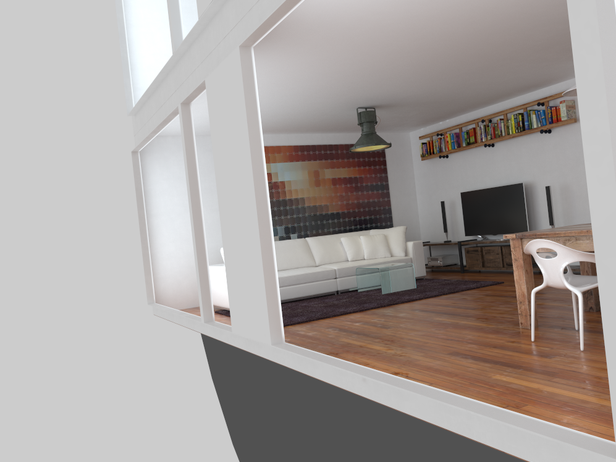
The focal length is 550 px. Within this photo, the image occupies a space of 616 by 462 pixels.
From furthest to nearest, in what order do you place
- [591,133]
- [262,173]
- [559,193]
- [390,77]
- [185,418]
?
[185,418] → [559,193] → [390,77] → [262,173] → [591,133]

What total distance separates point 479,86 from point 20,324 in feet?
22.5

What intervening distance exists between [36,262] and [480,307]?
245 inches

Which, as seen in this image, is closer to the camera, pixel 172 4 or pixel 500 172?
pixel 172 4

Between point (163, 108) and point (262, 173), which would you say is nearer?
point (262, 173)

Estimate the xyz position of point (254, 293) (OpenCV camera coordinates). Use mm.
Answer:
(-391, 452, 3991)

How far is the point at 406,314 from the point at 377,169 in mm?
4582

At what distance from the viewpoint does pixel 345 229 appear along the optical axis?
30.2ft

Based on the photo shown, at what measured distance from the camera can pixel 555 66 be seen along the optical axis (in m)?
6.30

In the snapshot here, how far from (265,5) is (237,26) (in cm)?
52

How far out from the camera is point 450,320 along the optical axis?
4.88 meters

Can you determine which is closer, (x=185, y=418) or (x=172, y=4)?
(x=172, y=4)

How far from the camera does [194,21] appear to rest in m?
8.18

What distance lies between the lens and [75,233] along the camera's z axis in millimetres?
8472

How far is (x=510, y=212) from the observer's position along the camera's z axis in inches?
310

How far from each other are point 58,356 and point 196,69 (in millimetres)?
4884

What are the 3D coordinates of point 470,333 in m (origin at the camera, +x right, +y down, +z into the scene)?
(1.26, 0.80, 4.25)

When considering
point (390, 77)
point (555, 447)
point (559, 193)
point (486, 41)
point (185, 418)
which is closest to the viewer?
point (555, 447)

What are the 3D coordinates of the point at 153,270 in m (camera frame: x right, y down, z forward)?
(-2.17, 0.55, 7.72)

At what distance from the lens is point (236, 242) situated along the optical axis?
13.8ft

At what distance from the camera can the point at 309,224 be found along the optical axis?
890 cm

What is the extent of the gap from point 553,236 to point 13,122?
7.35 meters

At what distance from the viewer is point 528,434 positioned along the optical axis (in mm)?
2006
